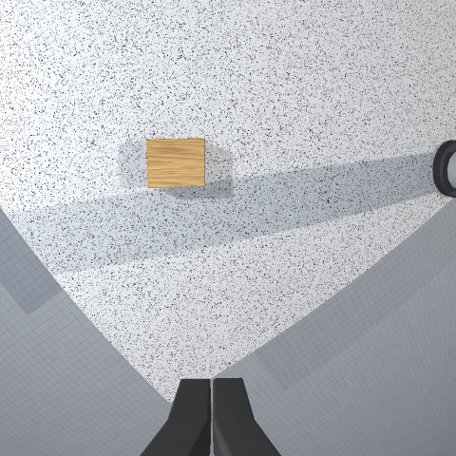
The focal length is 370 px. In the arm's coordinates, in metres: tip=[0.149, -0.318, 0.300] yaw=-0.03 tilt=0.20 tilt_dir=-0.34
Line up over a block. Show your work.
Block: pixel (176, 162)
Spot straight below the gripper: (162, 206)
Offset right in the picture ≈ 0.014 m
Offset up in the picture ≈ 0.054 m
Picture right, in the arm's axes = (cos(yaw), sin(yaw)) = (cos(-0.03), sin(-0.03)) = (1.000, -0.030)
Picture up, in the arm's axes = (-sin(yaw), cos(yaw)) = (0.030, 1.000)
Move = offset right · picture right + offset up · picture up = 0.014 · (1.000, -0.030) + 0.054 · (0.030, 1.000) = (0.016, 0.054) m
Target = tip + move = (0.149, -0.318) + (0.016, 0.054) = (0.165, -0.264) m
Distance to move = √(0.016² + 0.054²) = 0.056 m
Lined up to begin with (within 0.02 m)? 0.056 ≥ 0.02, so no
